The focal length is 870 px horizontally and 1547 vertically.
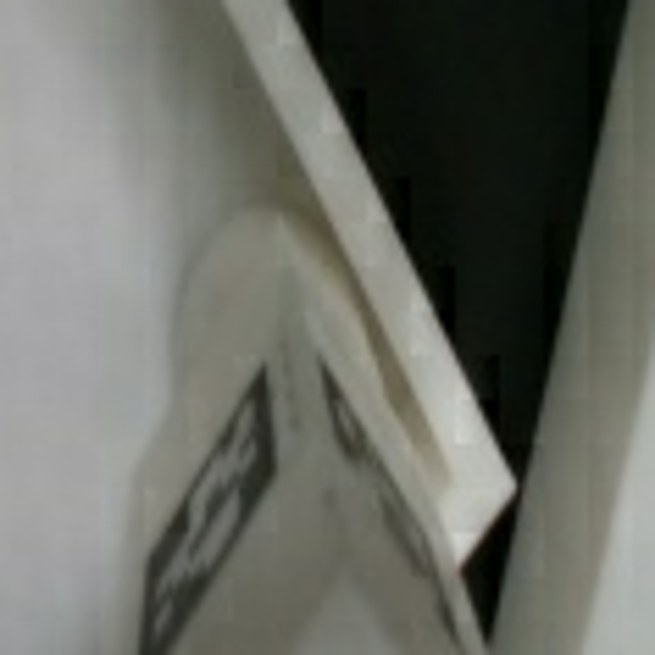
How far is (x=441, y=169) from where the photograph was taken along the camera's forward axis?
6.13 inches

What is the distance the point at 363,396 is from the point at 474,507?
3.2 centimetres

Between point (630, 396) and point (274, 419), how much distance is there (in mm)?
71

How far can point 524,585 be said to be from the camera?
16.2 cm

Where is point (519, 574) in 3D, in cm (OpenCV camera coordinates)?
(3.5, 2.6, 16.5)

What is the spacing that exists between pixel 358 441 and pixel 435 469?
44mm

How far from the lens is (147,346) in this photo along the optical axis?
0.151 m

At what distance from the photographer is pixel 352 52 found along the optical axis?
15.0cm

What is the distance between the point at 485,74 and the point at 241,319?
0.195ft

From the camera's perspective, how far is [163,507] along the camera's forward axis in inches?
4.15

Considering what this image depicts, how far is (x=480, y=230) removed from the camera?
0.159 meters

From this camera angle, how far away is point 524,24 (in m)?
0.154

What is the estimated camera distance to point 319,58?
0.490ft

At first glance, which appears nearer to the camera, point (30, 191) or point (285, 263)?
point (285, 263)

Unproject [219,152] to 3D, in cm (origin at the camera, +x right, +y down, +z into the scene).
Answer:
(-1.8, -1.7, 14.7)

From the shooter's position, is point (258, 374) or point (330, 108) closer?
point (258, 374)

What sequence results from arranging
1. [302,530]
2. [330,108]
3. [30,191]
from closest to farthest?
[302,530]
[330,108]
[30,191]

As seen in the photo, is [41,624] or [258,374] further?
[41,624]

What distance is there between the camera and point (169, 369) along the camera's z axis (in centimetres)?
15.2

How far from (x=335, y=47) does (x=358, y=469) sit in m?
0.074

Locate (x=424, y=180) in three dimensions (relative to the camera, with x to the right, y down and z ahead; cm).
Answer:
(1.7, -1.5, 15.6)

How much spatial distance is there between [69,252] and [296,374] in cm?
6.9

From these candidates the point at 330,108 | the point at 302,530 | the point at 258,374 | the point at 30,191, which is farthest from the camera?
the point at 30,191
